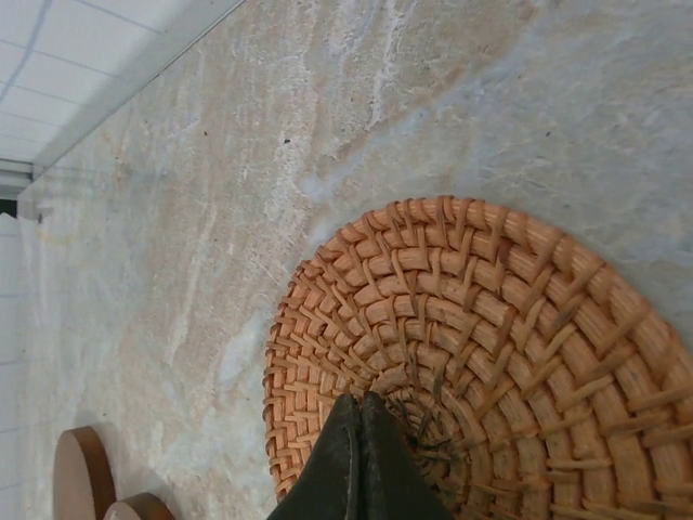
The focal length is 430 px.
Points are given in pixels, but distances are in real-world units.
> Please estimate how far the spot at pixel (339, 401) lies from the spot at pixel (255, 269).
The distance separating the spot at pixel (339, 401) and the spot at pixel (255, 269) is roughly 6.7 cm.
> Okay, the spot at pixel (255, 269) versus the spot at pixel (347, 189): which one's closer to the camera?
In the comparison between the spot at pixel (255, 269) and the spot at pixel (347, 189), the closer to the camera is the spot at pixel (347, 189).
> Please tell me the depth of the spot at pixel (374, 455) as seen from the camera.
The depth at the spot at pixel (374, 455) is 6.6 cm.
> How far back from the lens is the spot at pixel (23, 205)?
From the lens, the spot at pixel (23, 205) is about 47.4 cm away.
